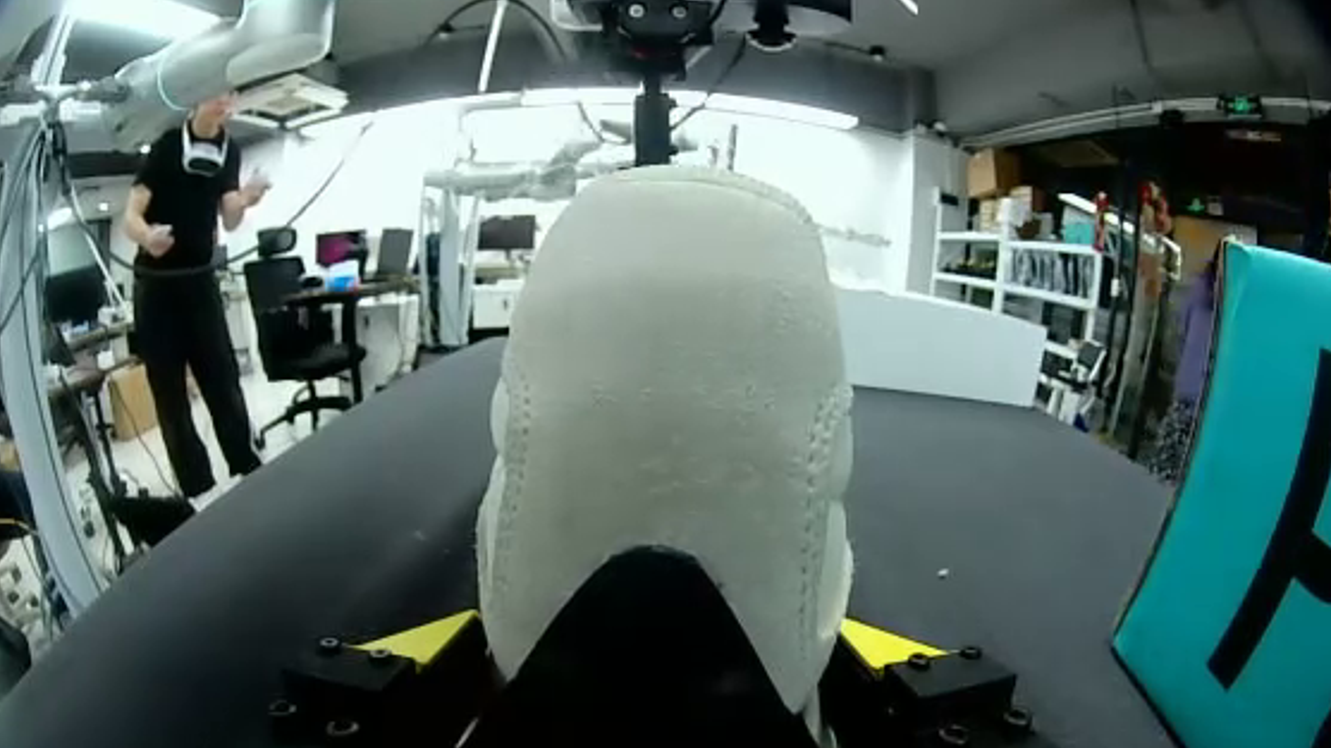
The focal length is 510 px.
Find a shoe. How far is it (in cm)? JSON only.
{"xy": [663, 409], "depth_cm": 7.8}
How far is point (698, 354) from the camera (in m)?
0.078
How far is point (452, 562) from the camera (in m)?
0.173
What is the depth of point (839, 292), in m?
0.450
